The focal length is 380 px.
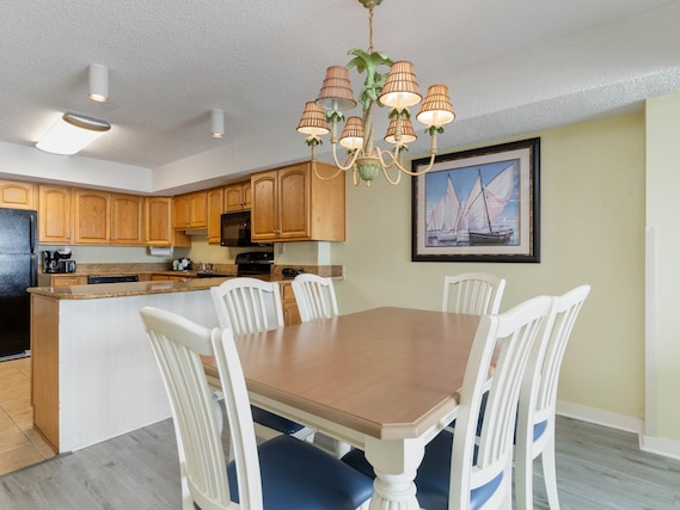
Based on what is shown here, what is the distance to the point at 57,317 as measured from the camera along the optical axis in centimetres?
206

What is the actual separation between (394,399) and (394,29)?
1.88 m

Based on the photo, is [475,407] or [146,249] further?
[146,249]

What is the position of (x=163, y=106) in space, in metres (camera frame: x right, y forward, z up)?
(-1.40, 2.91, 1.17)

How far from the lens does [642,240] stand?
2.36m

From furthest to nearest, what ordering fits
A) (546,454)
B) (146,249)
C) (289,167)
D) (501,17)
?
1. (146,249)
2. (289,167)
3. (501,17)
4. (546,454)

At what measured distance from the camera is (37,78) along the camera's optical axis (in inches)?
93.4

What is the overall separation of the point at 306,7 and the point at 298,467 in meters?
1.94

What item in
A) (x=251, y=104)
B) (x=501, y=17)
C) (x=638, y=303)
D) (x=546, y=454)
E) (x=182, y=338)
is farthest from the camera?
(x=251, y=104)

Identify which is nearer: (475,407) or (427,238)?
(475,407)

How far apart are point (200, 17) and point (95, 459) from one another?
94.2 inches

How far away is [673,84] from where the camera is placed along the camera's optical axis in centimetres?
198

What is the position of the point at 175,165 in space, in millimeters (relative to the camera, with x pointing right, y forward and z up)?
(-2057, 4607, 1115)

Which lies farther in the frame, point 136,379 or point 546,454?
point 136,379

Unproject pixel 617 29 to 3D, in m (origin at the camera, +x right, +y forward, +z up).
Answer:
(1.43, 1.99, 1.17)

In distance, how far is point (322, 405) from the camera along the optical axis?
915 millimetres

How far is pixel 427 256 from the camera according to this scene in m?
3.25

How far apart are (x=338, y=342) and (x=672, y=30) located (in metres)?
2.16

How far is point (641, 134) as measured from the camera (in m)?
2.37

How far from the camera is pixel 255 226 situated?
158 inches

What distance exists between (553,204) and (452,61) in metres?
1.20

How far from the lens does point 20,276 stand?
13.0 feet

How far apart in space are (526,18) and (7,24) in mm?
2615
